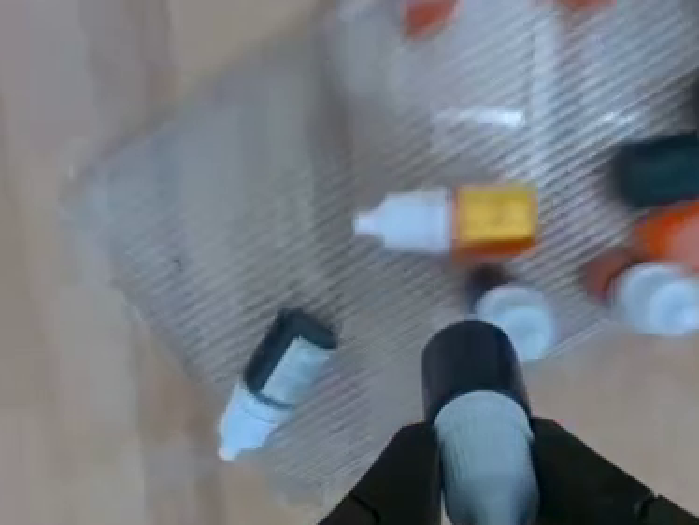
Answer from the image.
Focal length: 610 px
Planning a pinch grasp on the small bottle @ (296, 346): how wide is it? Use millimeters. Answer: Roughly 18 millimeters.
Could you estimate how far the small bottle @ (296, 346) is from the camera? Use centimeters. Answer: Roughly 17.0 centimeters.
